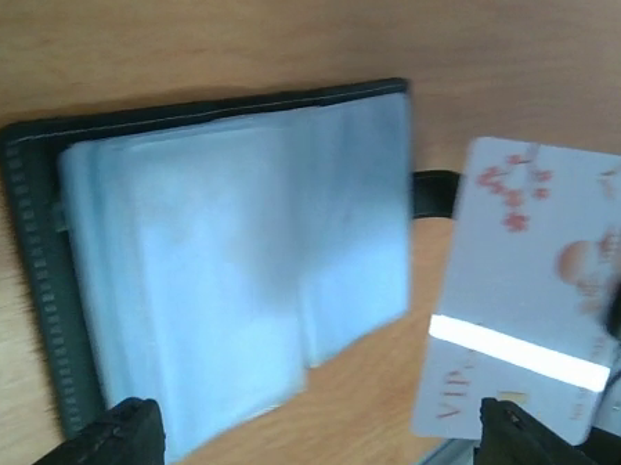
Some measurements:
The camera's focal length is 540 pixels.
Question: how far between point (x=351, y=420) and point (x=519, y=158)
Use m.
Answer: Around 0.157 m, point to point.

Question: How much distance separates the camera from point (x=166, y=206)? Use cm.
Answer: Close to 14.2 cm.

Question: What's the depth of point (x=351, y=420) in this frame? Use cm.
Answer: Point (x=351, y=420) sits about 24.5 cm away.

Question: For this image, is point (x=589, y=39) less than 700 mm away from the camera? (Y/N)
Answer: Y

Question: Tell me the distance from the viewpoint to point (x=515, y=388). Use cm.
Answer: Estimated at 15.1 cm.

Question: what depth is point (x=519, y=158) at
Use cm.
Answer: 13.1 cm from the camera.

